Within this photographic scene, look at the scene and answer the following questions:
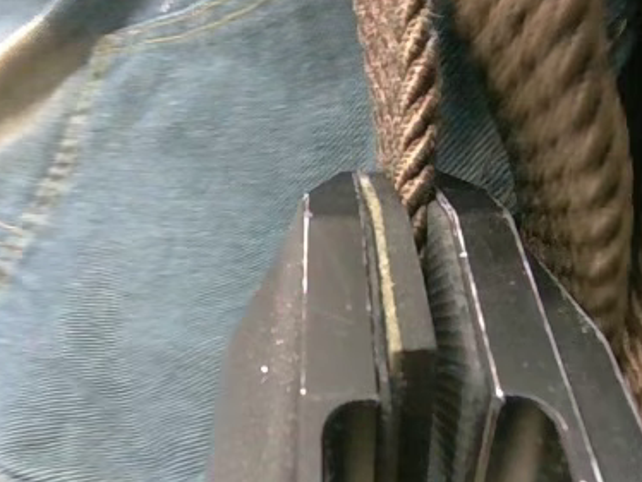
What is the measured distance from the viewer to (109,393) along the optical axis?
0.587ft

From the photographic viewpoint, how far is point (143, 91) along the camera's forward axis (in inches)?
8.94

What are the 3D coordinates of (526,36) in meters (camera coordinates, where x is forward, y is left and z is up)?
(0.072, -0.023, 0.023)

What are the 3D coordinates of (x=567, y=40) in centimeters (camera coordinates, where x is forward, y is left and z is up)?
(6.8, -2.6, 2.1)

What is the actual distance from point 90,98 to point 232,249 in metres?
0.102

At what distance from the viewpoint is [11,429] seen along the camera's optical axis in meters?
0.190

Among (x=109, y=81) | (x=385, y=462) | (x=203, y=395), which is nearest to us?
(x=385, y=462)

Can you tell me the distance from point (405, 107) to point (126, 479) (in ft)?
0.399

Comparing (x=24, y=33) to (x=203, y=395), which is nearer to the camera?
(x=203, y=395)

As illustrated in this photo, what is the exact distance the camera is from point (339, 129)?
0.560ft

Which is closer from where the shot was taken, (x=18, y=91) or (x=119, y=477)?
(x=119, y=477)

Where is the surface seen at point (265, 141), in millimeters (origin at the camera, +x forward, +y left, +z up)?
(186, 15, 28)

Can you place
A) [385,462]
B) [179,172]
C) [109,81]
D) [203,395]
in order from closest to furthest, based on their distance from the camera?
[385,462] < [203,395] < [179,172] < [109,81]

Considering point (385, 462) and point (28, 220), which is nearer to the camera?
point (385, 462)

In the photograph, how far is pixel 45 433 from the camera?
183 mm

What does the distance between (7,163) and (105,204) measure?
2.53 inches

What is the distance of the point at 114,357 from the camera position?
18.4 cm

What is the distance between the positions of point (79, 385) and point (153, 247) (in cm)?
4.1

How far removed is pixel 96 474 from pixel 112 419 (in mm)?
13

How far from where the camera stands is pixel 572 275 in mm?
83

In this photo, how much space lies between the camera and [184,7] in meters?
0.226

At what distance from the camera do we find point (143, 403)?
0.563 feet
